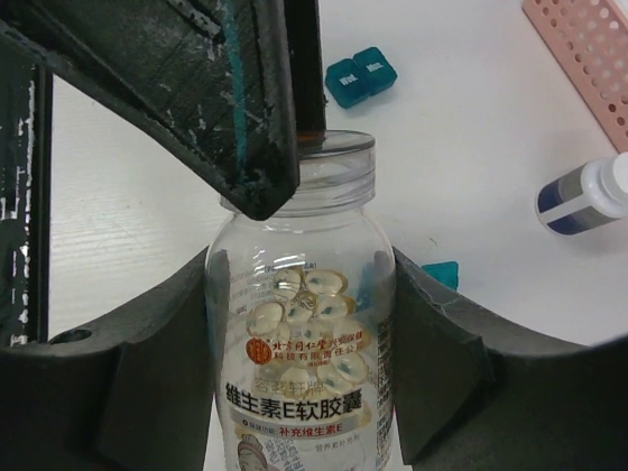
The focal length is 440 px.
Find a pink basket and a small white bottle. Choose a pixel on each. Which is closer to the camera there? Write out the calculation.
Pink basket: at (617, 75), depth ≈ 39.7 cm
Small white bottle: at (605, 191), depth ≈ 32.6 cm
Compare the depths: 32.6 < 39.7
Closer: small white bottle
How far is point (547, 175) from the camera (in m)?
0.408
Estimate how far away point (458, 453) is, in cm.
7.8
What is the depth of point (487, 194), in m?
0.393
